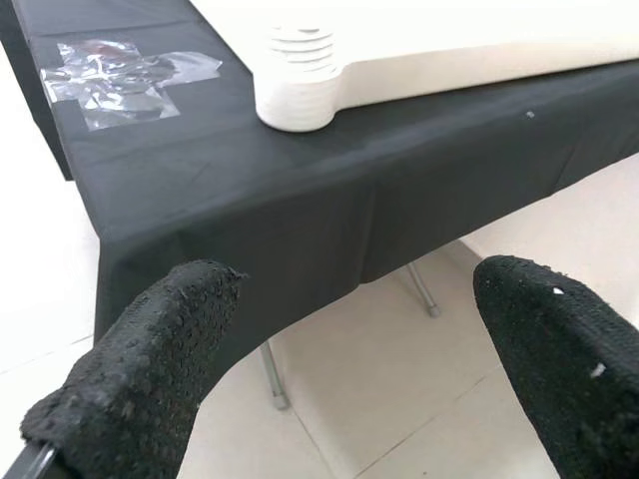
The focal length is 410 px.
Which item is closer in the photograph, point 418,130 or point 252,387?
point 418,130

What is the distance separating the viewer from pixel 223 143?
0.816 feet

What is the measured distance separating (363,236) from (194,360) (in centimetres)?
21.2

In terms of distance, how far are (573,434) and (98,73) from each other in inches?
13.62

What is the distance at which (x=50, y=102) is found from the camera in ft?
0.88

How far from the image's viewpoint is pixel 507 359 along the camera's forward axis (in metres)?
0.09

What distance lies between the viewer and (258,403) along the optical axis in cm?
82.1

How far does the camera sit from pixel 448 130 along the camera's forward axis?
290 mm

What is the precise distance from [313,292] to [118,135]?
0.16 m

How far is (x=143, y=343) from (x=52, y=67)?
0.33 meters

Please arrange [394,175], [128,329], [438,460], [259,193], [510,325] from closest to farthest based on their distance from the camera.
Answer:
[128,329] → [510,325] → [259,193] → [394,175] → [438,460]

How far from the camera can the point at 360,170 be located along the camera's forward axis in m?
0.25

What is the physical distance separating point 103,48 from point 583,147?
1.457 feet

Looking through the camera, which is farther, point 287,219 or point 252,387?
point 252,387

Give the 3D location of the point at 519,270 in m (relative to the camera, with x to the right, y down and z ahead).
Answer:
(0.041, 0.007, 0.087)

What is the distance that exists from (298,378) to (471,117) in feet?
2.27

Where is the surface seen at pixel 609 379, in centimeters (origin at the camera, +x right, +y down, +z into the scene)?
(4.2, 2.1, 6.0)

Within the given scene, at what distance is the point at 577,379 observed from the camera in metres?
0.07

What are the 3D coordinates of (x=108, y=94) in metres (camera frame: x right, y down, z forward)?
(-0.149, -0.099, 0.277)

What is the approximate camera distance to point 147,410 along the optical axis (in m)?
0.06

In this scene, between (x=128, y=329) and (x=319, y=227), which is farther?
(x=319, y=227)

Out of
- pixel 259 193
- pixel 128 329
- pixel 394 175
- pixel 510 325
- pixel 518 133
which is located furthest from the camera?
pixel 518 133

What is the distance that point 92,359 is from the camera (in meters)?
0.06
